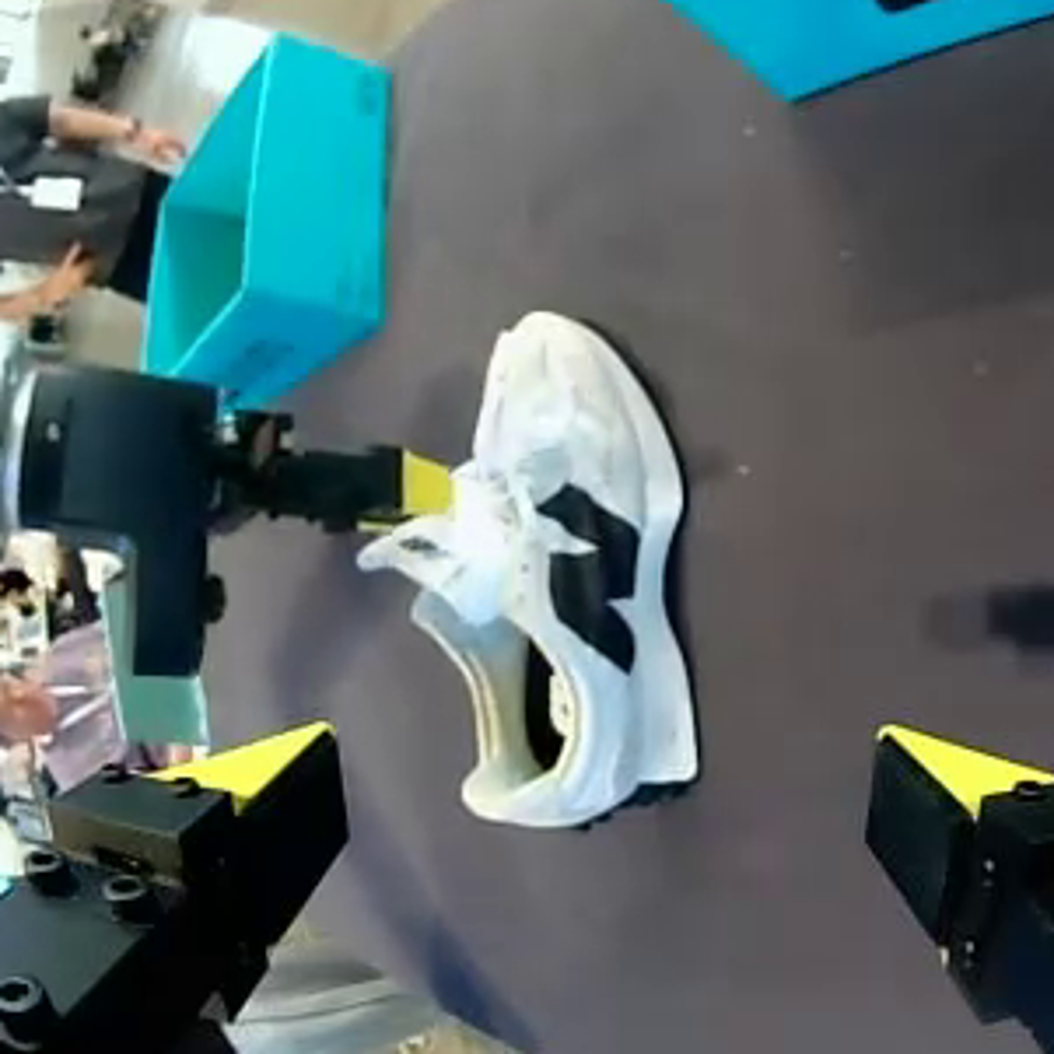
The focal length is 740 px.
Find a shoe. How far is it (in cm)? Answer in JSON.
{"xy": [541, 572], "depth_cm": 35.9}
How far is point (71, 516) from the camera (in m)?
0.210
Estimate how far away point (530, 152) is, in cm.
50.9
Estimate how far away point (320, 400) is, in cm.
70.7
